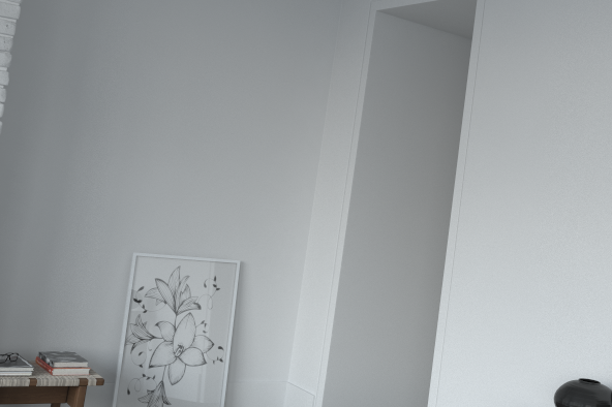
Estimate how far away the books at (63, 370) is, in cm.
442.8
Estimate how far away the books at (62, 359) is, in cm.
443.8
